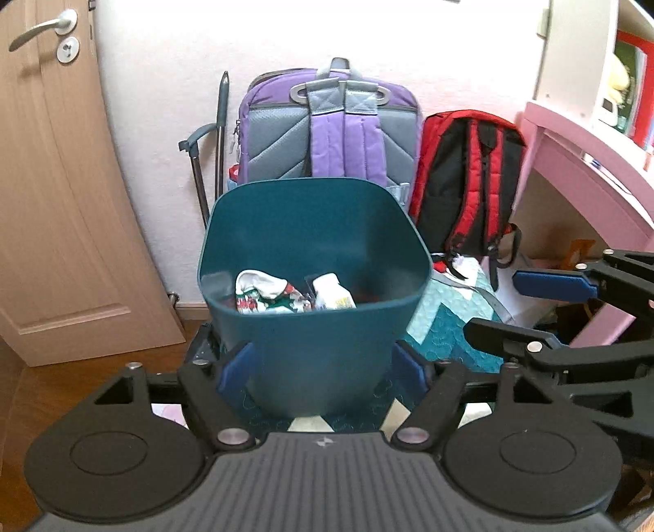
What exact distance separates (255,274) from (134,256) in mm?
458

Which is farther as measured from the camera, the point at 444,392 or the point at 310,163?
the point at 310,163

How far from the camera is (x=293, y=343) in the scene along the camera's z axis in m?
0.270

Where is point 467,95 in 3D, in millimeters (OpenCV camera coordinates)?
(328, -402, 561)

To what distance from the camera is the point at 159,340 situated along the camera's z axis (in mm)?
929

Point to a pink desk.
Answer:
(580, 172)

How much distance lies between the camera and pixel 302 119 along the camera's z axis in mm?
432

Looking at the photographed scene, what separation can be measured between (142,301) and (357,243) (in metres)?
0.689

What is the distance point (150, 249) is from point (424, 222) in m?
0.752

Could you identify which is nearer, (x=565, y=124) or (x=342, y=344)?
(x=342, y=344)

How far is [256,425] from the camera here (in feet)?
1.437

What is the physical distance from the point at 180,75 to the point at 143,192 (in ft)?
1.046

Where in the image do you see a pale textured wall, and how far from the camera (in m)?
(368, 36), 0.477 m

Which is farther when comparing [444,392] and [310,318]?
[310,318]

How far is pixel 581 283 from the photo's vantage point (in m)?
0.128

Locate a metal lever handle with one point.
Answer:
(64, 23)

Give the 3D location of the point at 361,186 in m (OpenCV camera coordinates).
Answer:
(0.052, -0.118, 0.410)

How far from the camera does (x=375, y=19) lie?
1.473ft

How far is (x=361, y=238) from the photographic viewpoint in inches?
17.95

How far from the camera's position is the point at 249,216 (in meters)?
0.414
